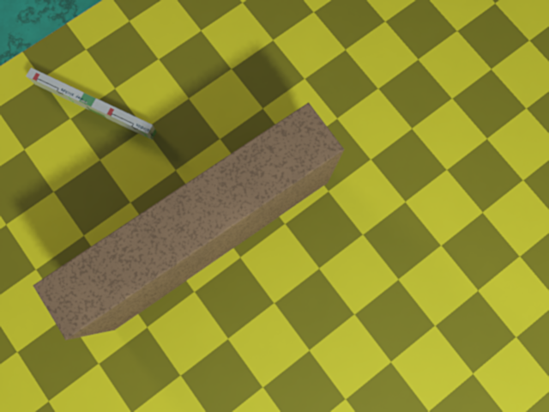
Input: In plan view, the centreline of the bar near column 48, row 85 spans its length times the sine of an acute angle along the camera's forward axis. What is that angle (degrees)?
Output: about 26 deg
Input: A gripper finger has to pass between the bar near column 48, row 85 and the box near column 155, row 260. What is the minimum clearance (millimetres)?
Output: about 81 mm
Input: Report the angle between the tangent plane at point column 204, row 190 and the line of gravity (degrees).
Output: about 90 deg
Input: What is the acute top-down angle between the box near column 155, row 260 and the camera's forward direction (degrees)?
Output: about 52 deg
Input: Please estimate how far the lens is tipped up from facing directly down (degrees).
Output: about 11 deg
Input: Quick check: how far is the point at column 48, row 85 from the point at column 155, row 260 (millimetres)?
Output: about 217 mm
